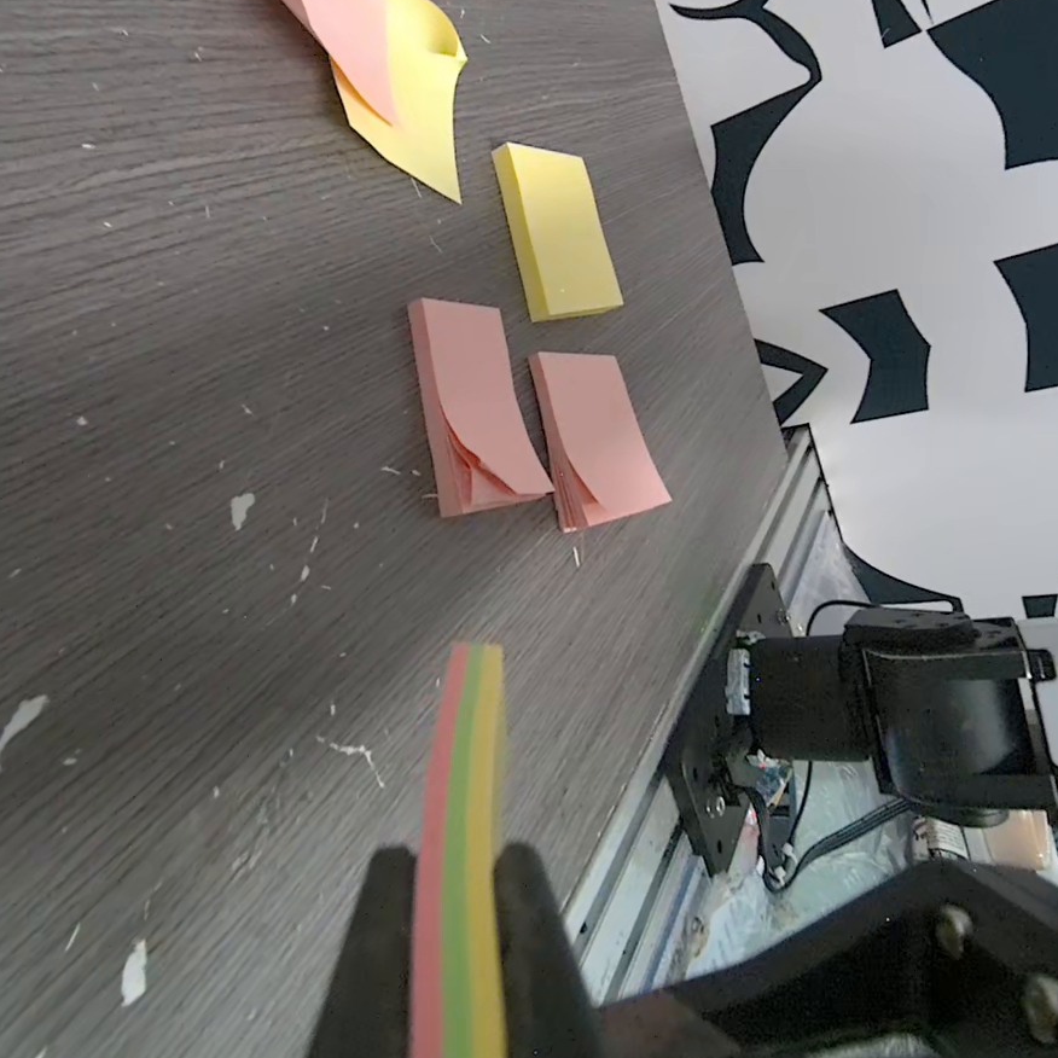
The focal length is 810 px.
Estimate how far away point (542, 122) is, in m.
0.42
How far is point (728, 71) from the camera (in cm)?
66.6
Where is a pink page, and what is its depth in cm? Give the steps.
Location: (477, 440)
Edge pixels: (464, 303), (497, 507)
Span in the image = sqrt((497 - 464)^2 + (507 - 303)^2) = 207 px
Actual span ≈ 7.6 cm
Depth = focal length * actual span / span in the image = 810 * 7.6 / 207 = 29.7 cm
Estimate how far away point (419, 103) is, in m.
0.32
